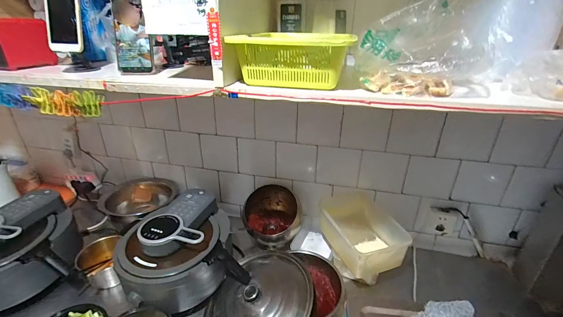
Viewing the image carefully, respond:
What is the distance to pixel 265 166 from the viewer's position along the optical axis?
1.08 meters

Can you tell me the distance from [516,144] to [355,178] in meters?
0.54

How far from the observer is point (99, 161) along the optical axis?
1235 mm

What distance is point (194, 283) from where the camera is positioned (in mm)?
765

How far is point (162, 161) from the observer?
1190mm

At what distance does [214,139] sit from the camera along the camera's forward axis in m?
1.08

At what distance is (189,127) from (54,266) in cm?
59.8

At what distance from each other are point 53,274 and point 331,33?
1.03 meters

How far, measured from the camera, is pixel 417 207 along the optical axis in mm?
1024

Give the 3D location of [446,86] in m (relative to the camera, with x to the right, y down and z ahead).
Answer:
(0.290, -0.127, 0.486)

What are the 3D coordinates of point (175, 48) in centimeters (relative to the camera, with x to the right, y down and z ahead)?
(-30.0, -31.0, 78.3)

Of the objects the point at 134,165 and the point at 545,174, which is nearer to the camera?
the point at 545,174

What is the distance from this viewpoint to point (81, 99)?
0.60 metres

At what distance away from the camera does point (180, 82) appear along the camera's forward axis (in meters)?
0.58

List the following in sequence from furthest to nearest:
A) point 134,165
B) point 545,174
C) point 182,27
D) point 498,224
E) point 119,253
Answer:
point 134,165 > point 498,224 > point 545,174 > point 119,253 > point 182,27

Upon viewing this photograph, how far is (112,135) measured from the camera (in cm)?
117.5

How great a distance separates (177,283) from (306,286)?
0.35m

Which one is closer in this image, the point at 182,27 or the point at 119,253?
the point at 182,27

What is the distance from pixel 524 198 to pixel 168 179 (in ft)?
4.39

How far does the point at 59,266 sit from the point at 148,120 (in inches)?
22.39

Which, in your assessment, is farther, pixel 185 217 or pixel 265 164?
pixel 265 164

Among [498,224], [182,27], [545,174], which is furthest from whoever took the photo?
[498,224]

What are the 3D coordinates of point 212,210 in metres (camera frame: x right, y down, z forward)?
(-0.224, 0.168, 0.901)
